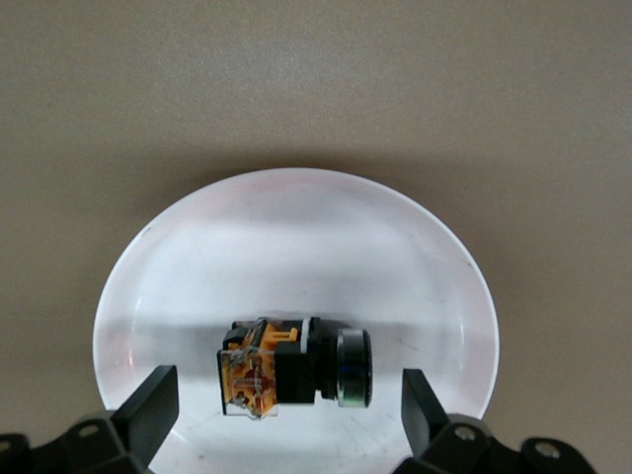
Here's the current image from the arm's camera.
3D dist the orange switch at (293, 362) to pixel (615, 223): 6.5 inches
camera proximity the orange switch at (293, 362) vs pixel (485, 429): pixel (485, 429)
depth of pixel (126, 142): 6.5 inches
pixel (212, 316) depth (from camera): 7.3 inches
